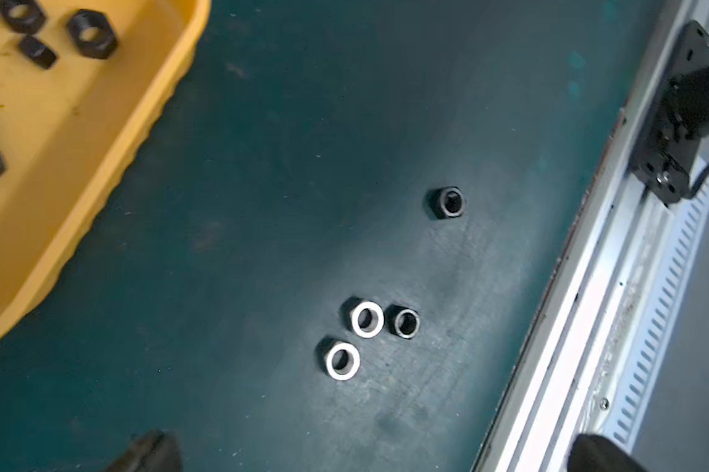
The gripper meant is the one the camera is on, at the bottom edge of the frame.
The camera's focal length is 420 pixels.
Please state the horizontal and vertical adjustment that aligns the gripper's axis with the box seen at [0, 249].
Move the gripper 209 millimeters left and 29 millimeters down.
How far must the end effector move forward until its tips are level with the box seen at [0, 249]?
It's 138 millimeters.
